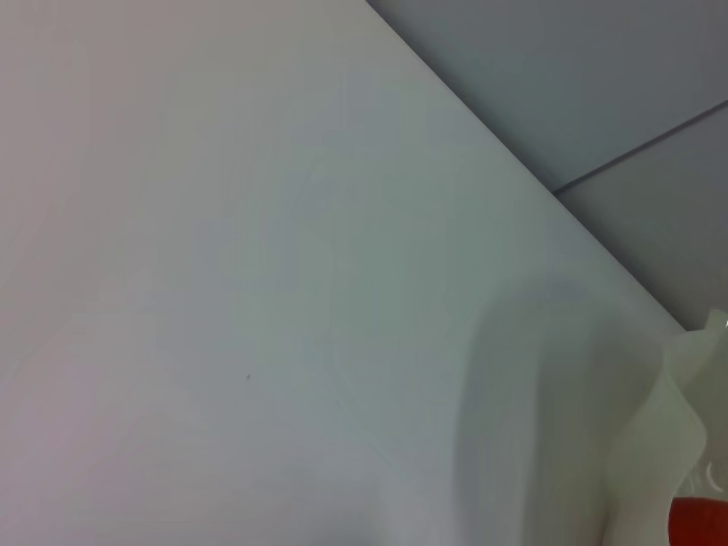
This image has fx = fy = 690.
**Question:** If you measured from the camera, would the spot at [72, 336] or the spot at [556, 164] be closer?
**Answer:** The spot at [72, 336].

